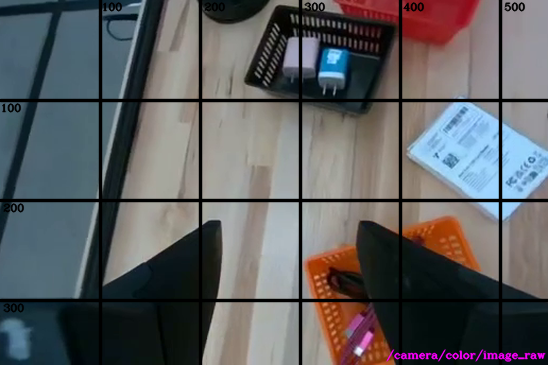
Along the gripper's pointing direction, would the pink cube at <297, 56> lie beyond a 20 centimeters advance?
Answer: Yes
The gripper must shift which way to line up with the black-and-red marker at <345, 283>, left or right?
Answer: Right
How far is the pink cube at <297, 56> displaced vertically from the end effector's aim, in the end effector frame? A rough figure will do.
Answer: 5 centimeters up
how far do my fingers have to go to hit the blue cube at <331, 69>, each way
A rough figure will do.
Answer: 7 centimeters right, then 4 centimeters up, then 34 centimeters forward
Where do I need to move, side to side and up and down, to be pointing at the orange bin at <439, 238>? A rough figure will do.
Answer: 17 centimeters right, then 12 centimeters down
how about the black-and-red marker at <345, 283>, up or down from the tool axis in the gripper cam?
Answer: Down
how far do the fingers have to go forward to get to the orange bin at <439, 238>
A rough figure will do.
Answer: 22 centimeters
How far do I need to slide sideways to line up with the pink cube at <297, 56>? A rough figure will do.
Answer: 4 centimeters right
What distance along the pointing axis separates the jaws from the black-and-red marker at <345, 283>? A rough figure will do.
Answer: 21 centimeters
